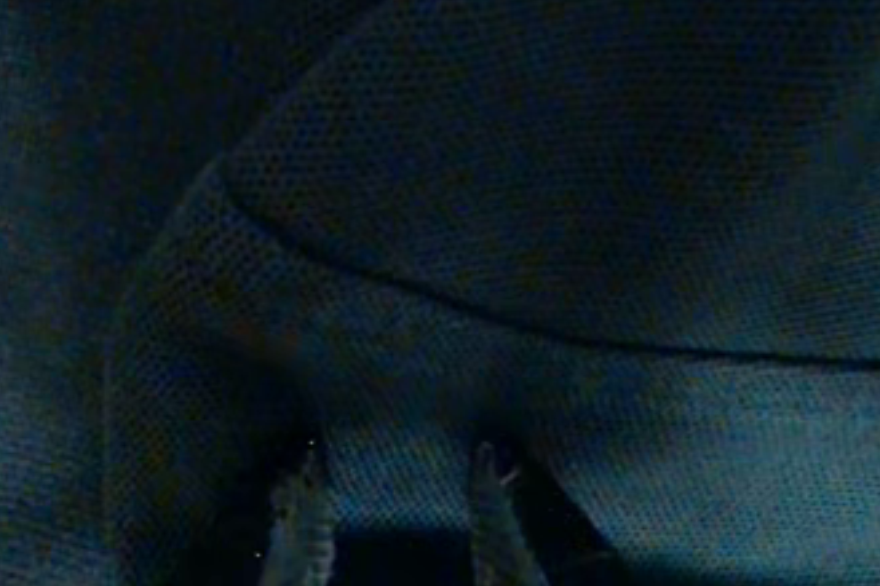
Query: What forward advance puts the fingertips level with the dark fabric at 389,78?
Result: 1.2 cm
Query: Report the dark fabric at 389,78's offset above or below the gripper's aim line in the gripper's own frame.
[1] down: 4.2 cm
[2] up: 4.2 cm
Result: 2
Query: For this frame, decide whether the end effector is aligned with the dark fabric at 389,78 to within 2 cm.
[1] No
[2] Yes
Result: 1
